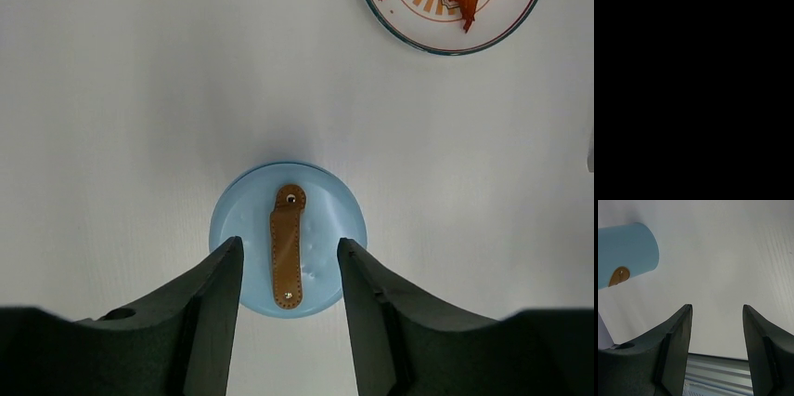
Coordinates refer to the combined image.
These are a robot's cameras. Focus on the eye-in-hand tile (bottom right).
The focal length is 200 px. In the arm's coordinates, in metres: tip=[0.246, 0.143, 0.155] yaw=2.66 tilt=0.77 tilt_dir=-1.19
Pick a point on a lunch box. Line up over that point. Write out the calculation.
Lunch box: at (613, 261)
Where the gripper would land: (782, 263)
Gap right in the image ≈ -0.243 m
Gap up in the image ≈ -0.013 m
Image right, in the arm's axes = (cos(yaw), sin(yaw)) = (cos(2.66), sin(2.66)) = (-0.886, 0.463)
Image up, in the arm's axes = (-sin(yaw), cos(yaw)) = (-0.463, -0.886)
Move = gap right × image right + gap up × image up = -0.243 × (-0.886, 0.463) + (-0.013) × (-0.463, -0.886) = (0.221, -0.101) m
New position = tip + move = (0.246, 0.143) + (0.221, -0.101) = (0.467, 0.042) m
Length of the move = √(0.221² + (-0.101)²) = 0.243 m
Lined up before moving (within 0.02 m)? 0.243 ≥ 0.02, so no
